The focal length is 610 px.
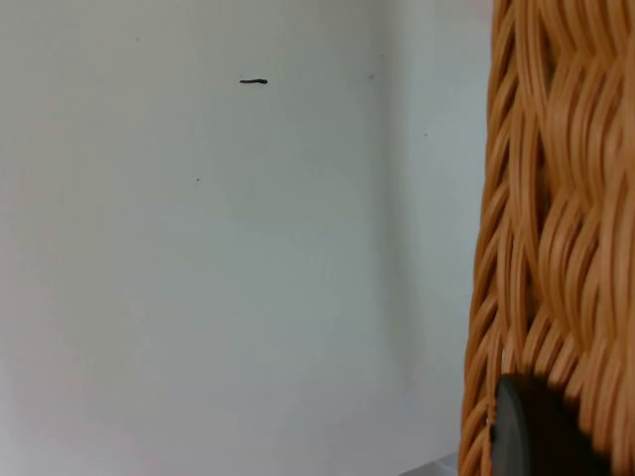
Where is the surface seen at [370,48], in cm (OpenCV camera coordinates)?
(2.7, -11.0, 33.6)

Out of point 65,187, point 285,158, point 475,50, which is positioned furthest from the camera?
point 475,50

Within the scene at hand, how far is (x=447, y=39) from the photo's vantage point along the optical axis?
1.169 feet

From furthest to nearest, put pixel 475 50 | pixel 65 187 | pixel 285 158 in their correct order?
pixel 475 50 > pixel 285 158 > pixel 65 187

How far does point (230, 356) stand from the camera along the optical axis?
320mm

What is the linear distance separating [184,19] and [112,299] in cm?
13.8

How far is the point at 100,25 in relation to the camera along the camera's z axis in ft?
0.91

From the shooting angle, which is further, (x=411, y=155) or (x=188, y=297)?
(x=411, y=155)

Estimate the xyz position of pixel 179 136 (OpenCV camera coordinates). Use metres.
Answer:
(-0.069, -0.055, 0.297)

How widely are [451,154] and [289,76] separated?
4.39 inches

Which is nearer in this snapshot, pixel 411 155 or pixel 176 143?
pixel 176 143

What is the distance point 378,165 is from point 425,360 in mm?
123

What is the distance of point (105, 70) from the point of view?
281 mm

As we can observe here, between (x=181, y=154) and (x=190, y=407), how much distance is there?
12.9 cm

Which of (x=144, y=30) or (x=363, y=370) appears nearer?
(x=144, y=30)

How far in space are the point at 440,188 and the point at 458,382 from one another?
12.3cm

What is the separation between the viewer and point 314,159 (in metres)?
0.33

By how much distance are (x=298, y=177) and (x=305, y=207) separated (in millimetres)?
17

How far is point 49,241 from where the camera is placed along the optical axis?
0.912ft

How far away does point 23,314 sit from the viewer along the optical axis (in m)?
0.28

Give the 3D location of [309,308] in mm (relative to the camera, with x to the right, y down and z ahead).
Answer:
(-7, 33, 336)

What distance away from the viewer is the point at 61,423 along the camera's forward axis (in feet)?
0.95

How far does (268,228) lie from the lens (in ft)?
1.05
